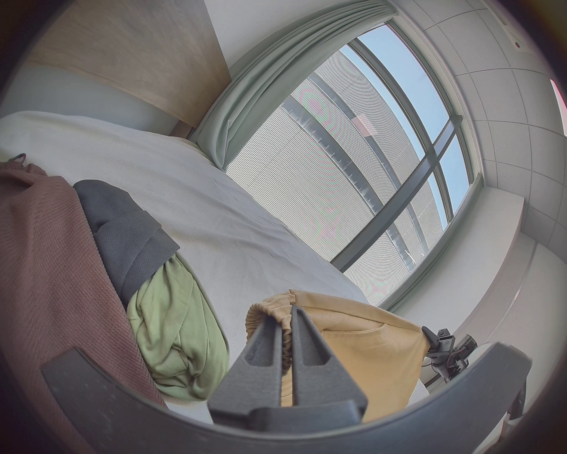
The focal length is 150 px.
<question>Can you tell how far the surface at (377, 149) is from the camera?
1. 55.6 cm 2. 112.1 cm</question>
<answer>2. 112.1 cm</answer>
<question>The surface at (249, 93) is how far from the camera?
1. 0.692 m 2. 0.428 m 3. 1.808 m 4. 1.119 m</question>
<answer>1. 0.692 m</answer>
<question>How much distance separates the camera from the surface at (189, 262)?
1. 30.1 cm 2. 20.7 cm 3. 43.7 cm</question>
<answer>2. 20.7 cm</answer>
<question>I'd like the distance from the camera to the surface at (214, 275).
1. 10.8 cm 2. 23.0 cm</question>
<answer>2. 23.0 cm</answer>
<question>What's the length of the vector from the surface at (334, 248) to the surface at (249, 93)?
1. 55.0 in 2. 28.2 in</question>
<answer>1. 55.0 in</answer>
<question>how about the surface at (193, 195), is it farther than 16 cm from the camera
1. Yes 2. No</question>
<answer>1. Yes</answer>
